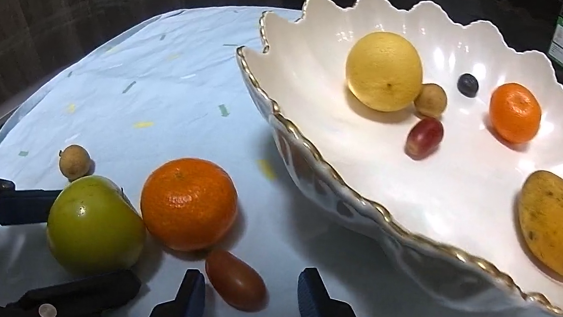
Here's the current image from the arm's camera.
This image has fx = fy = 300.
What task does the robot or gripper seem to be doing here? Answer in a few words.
Sorting fruit into a bowl
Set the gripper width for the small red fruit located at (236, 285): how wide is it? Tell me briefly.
Best guess: 0.018 meters.
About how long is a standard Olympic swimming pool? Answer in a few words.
50 metres
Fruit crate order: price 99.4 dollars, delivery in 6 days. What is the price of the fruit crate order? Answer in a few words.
99.4 dollars
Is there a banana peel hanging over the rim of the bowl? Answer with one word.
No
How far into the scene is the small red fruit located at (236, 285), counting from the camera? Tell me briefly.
Approximately 0.120 meters.
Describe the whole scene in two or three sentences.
A white bowl with a scalloped, gold-trimmed rim sits on a table covered with a pale blue cloth, holding several round and oval fruits. More fruit, including a green one and an orange one, lies on the cloth beside it. Dark gripper parts show along the left and bottom edges.
